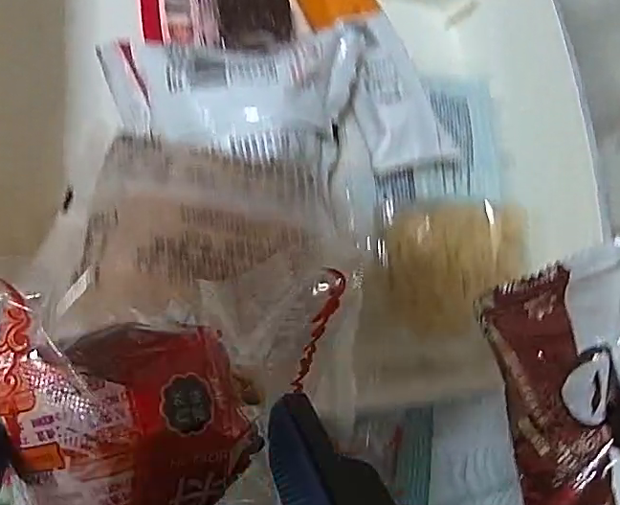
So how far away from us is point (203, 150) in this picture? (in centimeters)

The depth is 22.2 cm.

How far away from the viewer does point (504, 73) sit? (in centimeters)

The depth is 35.5 cm.

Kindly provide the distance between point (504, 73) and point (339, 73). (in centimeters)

It comes to 14.7 cm.

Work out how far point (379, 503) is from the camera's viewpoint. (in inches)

That's 3.4 in.

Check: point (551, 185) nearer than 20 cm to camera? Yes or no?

no

